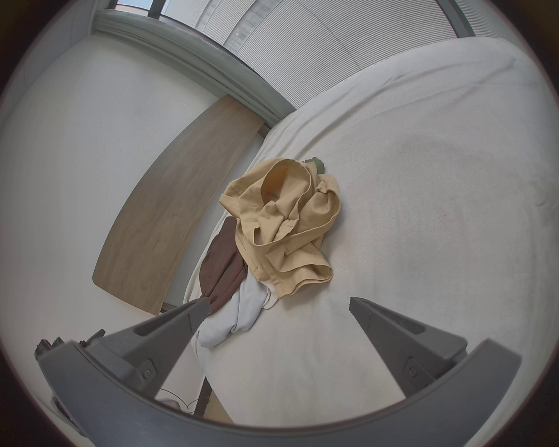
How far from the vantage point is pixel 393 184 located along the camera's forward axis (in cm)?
19.3

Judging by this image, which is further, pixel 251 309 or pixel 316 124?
pixel 316 124

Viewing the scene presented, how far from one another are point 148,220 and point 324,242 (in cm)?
80.8

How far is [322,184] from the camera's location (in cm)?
23.8

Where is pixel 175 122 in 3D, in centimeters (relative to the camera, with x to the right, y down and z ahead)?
(-67.5, -66.6, 75.0)

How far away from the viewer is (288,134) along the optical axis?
2.280 feet

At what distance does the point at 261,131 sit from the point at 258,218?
118.5cm

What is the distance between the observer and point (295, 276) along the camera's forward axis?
21.6cm

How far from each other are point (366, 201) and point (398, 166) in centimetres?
8.3

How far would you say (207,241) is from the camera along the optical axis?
0.785 m

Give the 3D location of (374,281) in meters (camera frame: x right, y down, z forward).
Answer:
(0.116, 0.070, 0.159)

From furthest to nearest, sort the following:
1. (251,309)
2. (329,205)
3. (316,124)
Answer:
(316,124) → (251,309) → (329,205)

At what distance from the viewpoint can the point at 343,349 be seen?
0.140 meters

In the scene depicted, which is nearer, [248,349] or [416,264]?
[416,264]

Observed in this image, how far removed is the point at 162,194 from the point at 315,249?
81.0cm

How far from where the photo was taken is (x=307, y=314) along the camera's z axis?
202 millimetres

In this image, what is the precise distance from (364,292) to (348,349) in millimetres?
72

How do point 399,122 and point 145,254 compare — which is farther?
point 145,254

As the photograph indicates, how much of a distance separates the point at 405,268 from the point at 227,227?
1.534 feet

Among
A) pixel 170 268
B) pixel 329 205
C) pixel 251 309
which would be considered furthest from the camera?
pixel 170 268

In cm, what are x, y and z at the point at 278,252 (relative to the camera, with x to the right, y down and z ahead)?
(-0.1, 4.3, 23.1)

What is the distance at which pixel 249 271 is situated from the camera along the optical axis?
0.320 m

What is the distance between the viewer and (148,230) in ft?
1.967
